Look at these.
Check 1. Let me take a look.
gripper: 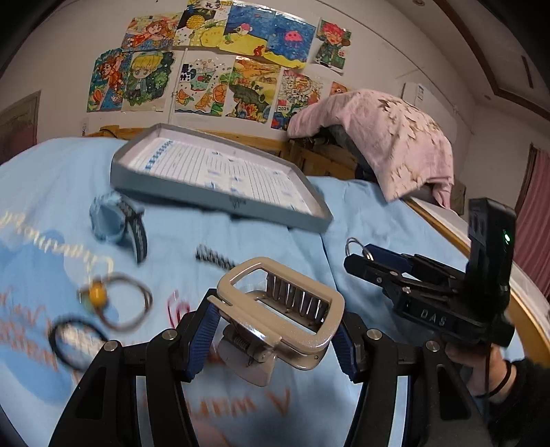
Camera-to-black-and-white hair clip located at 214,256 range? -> 23.3 centimetres
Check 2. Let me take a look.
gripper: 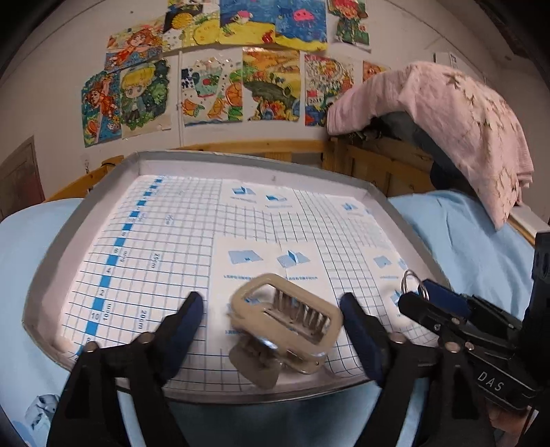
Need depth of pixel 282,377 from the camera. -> 10.6 centimetres
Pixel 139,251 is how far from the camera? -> 14.8 centimetres
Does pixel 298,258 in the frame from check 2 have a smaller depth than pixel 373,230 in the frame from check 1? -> yep
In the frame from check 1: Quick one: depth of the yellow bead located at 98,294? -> 12.7 centimetres
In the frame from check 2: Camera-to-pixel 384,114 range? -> 48.0 centimetres
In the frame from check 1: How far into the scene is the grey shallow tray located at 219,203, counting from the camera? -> 26.6 centimetres
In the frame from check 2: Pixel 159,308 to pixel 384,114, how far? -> 68.4 centimetres
